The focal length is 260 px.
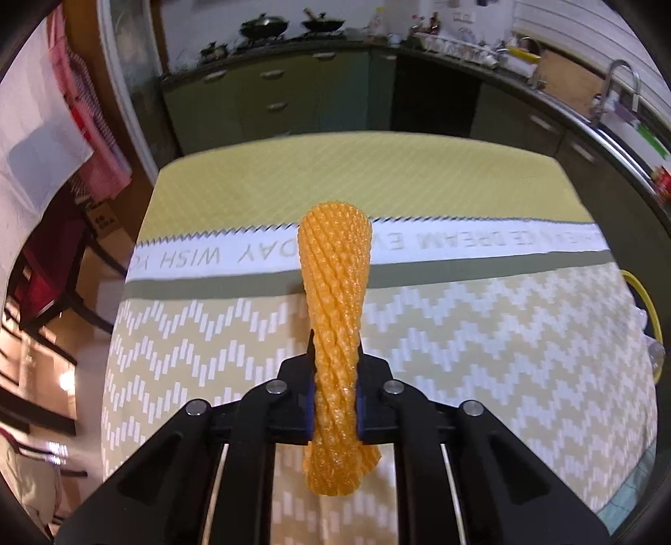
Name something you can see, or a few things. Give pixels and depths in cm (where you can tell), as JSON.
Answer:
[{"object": "desk", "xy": [461, 336], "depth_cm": 16.7}, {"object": "orange foam net", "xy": [335, 302]}]

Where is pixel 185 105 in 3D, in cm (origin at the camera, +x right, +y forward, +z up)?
(-83.8, 104.2, 96.5)

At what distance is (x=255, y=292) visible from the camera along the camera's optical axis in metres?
0.193

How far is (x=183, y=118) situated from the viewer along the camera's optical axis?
1099 millimetres

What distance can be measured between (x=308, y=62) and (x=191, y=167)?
1384mm

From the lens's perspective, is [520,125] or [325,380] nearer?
[325,380]

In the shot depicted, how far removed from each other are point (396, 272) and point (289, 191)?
13.9 cm

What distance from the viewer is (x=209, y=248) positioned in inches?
8.67

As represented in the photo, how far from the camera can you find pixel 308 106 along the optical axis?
1.360 m

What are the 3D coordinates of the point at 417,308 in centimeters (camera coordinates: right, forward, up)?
(6.1, 18.2, -2.4)

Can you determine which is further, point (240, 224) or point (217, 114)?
point (217, 114)

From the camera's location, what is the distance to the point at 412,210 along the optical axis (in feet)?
0.786

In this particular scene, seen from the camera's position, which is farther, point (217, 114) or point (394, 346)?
point (217, 114)

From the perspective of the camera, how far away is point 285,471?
0.120m

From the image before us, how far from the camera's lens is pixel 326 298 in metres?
0.109

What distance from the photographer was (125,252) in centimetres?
119.6

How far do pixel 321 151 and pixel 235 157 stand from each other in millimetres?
109

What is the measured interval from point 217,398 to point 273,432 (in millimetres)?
112
